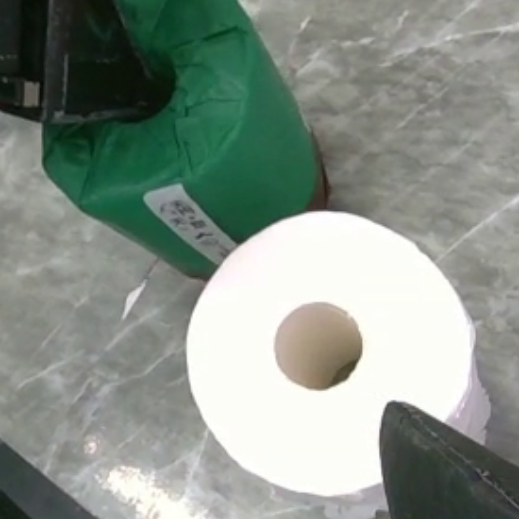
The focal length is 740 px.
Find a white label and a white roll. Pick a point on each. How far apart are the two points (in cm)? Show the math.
White label: at (174, 208), depth ≈ 33.0 cm
White roll: at (325, 321), depth ≈ 29.1 cm
Gap across the image ≈ 7.9 cm
Depth gap = 33.0 − 29.1 = 3.9 cm
Straight-line distance = √(gap across the image² + depth gap²) = √(7.9² + 3.9²) = 8.8 cm
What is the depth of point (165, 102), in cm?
33.1
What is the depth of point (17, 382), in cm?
46.0
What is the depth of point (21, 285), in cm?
47.8
